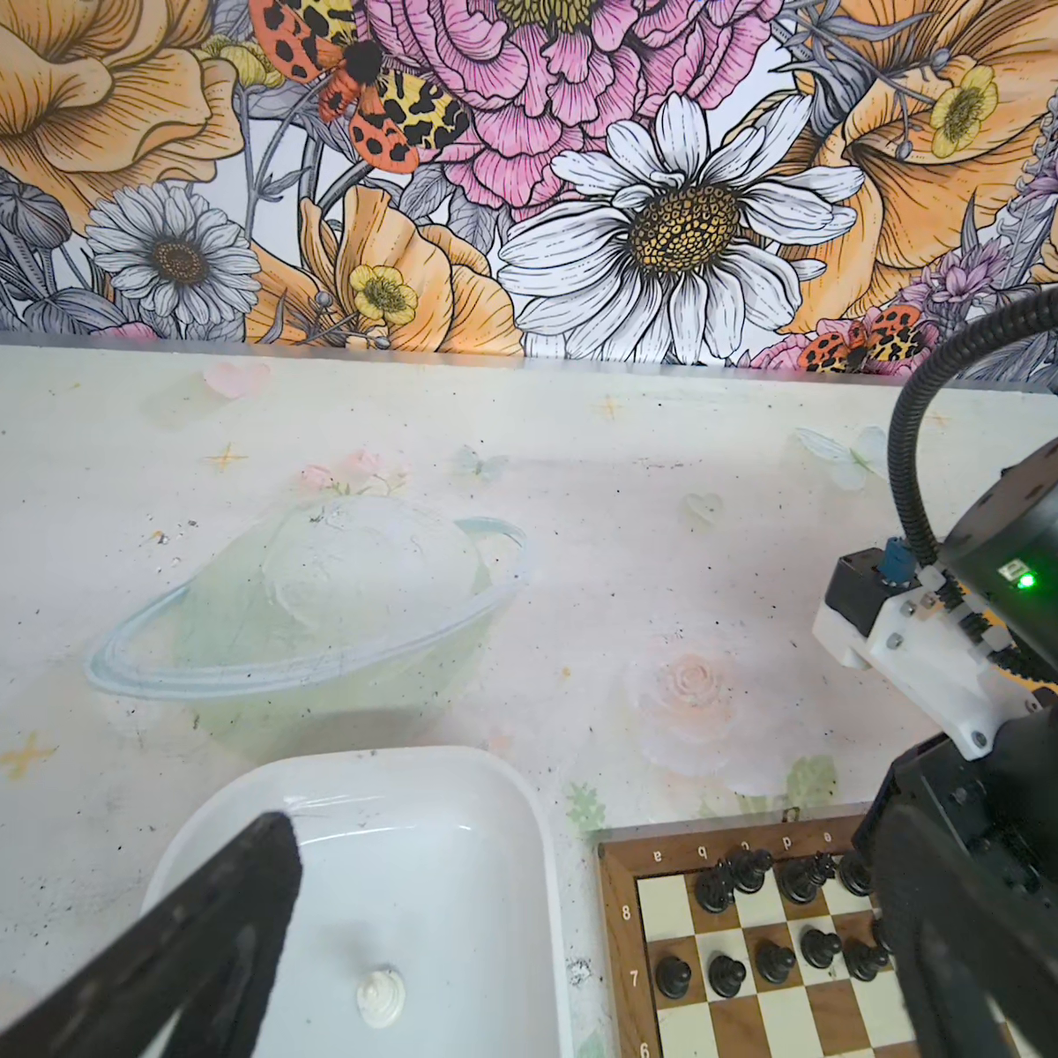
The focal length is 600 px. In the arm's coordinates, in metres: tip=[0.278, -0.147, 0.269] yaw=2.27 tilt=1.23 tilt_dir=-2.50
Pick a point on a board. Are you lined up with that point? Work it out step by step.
Board: pixel (815, 1016)
Going straight down, the gripper lands at: (494, 1027)
Offset right in the picture ≈ 0.152 m
Offset up in the picture ≈ 0.004 m
Picture right, in the arm's axes = (cos(yaw), sin(yaw)) = (cos(2.27), sin(2.27)) = (-0.644, 0.765)
Picture up, in the arm's axes = (-sin(yaw), cos(yaw)) = (-0.765, -0.644)
Move = offset right × picture right + offset up × picture up = 0.152 × (-0.644, 0.765) + 0.004 × (-0.765, -0.644) = (-0.101, 0.114) m
Target = tip + move = (0.278, -0.147) + (-0.101, 0.114) = (0.177, -0.033) m
Length of the move = √((-0.101)² + 0.114²) = 0.152 m
Lined up (within 0.02 m)? 0.152 ≥ 0.02, so no
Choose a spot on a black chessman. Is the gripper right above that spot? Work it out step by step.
Black chessman: pixel (726, 972)
Going straight down, the gripper lands at: (494, 1027)
Offset right in the picture ≈ 0.105 m
Offset up in the picture ≈ 0.018 m
Picture right, in the arm's axes = (cos(yaw), sin(yaw)) = (cos(2.27), sin(2.27)) = (-0.644, 0.765)
Picture up, in the arm's axes = (-sin(yaw), cos(yaw)) = (-0.765, -0.644)
Move = offset right × picture right + offset up × picture up = 0.105 × (-0.644, 0.765) + 0.018 × (-0.765, -0.644) = (-0.081, 0.069) m
Target = tip + move = (0.278, -0.147) + (-0.081, 0.069) = (0.197, -0.078) m
Length of the move = √((-0.081)² + 0.069²) = 0.106 m
Lined up (within 0.02 m)? 0.106 ≥ 0.02, so no
